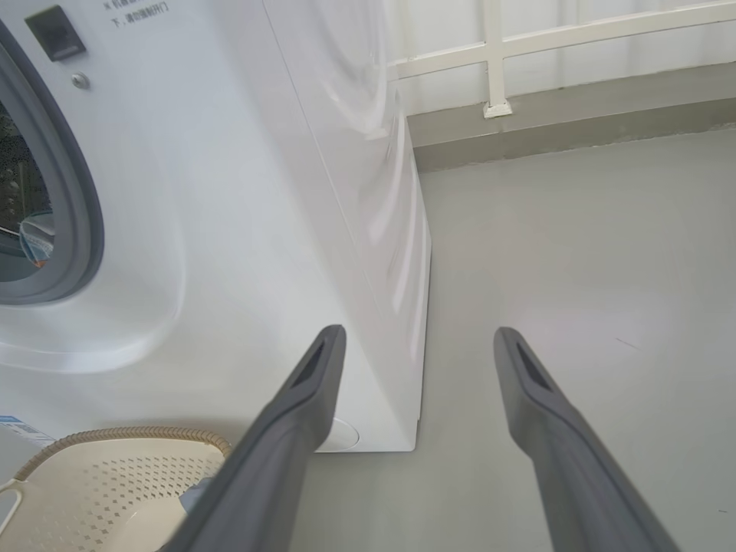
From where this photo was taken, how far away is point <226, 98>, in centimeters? 19.0 cm.
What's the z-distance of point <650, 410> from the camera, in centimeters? It's about 38.4 cm away.
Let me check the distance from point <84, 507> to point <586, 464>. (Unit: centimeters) About 60.2 cm.
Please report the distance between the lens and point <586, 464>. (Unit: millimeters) Estimated at 59 mm.
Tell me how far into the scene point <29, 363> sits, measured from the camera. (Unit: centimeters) Point <29, 363> sits about 40.5 cm away.
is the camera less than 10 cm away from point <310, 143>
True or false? False.
